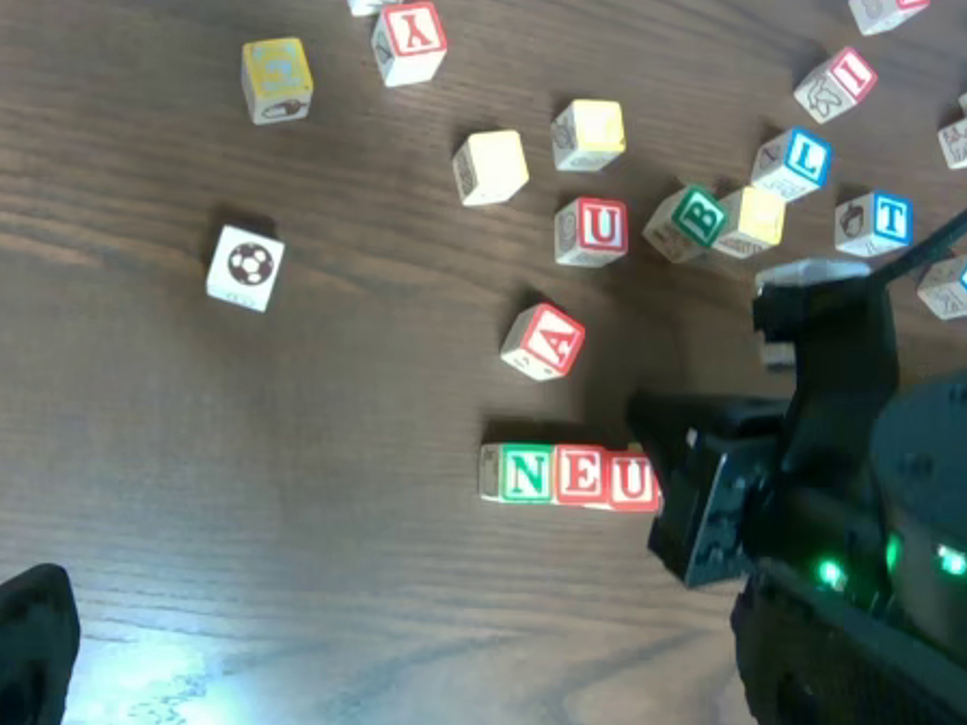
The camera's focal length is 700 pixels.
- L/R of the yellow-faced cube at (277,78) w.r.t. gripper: left
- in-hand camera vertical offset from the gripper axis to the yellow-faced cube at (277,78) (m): up 0.044
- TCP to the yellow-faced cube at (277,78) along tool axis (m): 0.311
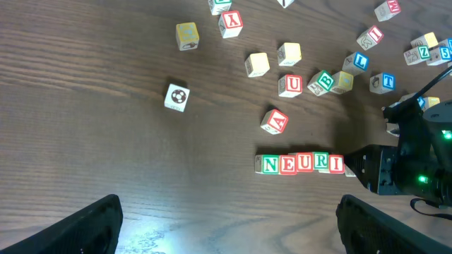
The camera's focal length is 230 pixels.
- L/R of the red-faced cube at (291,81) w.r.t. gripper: right
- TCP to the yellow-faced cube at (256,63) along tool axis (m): 0.313
